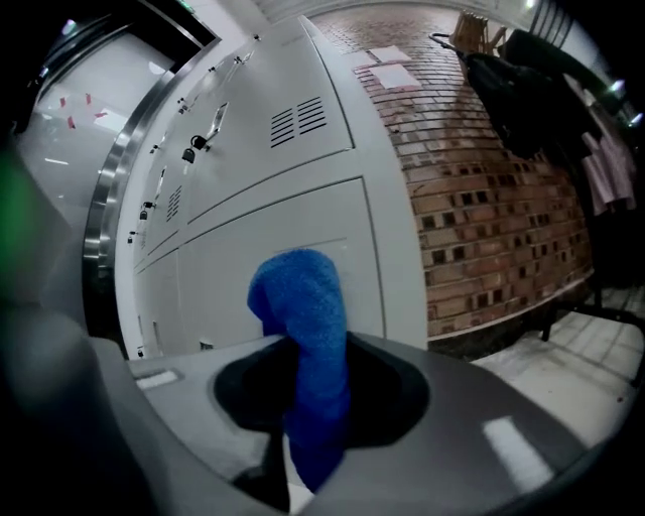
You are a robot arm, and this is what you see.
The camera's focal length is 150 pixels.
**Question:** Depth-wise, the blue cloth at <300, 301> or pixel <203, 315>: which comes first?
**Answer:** the blue cloth at <300, 301>

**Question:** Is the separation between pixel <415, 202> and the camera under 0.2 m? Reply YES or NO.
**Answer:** YES

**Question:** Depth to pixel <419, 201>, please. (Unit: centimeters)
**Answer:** approximately 10.3 cm

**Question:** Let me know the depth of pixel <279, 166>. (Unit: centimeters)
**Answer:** approximately 13.7 cm

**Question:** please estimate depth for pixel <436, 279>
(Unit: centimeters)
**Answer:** approximately 9.7 cm

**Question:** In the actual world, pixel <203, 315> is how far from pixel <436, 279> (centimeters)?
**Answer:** approximately 26.3 cm

